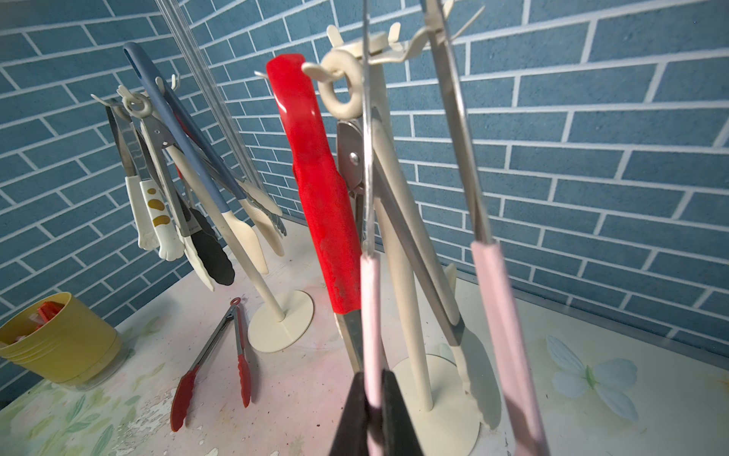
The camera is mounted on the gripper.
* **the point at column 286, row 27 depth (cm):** 49
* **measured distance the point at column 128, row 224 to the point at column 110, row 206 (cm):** 5
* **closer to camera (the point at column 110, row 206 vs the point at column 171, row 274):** point at column 110, row 206
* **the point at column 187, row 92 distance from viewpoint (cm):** 70
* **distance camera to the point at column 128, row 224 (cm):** 66
